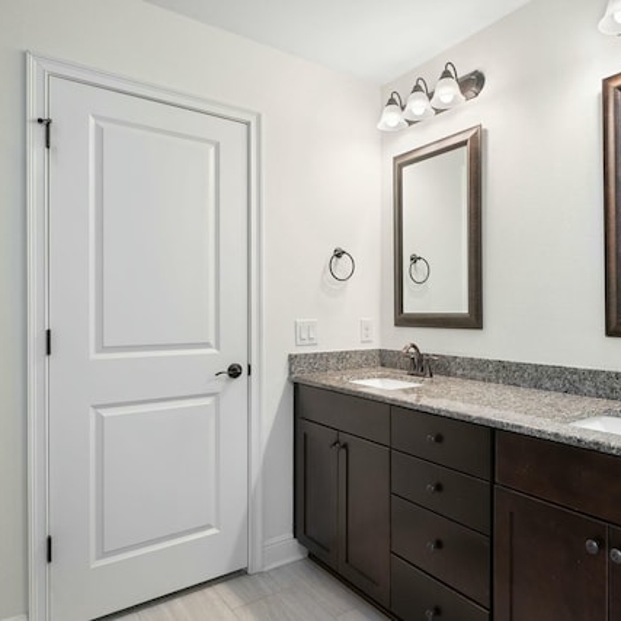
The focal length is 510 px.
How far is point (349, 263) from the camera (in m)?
2.596
